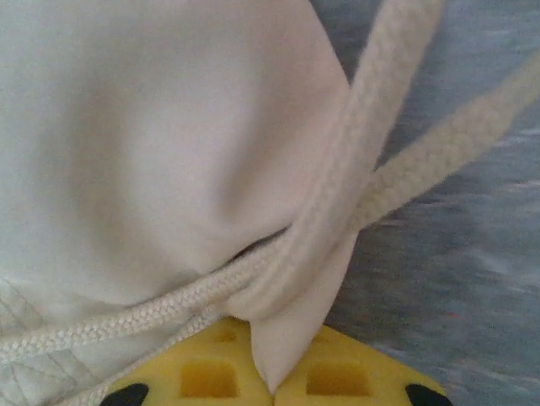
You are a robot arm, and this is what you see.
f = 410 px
what is distance of the drawstring at x=386, y=94 to the camera
In centimeters, please.
7.3 cm
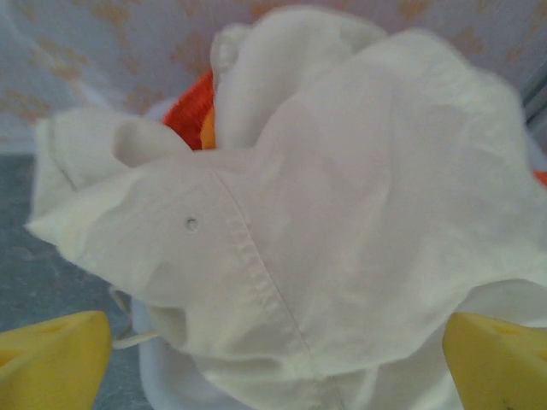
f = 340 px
what is distance of the point at x=157, y=175 to the camera
In centimeters, please.
14.3 cm
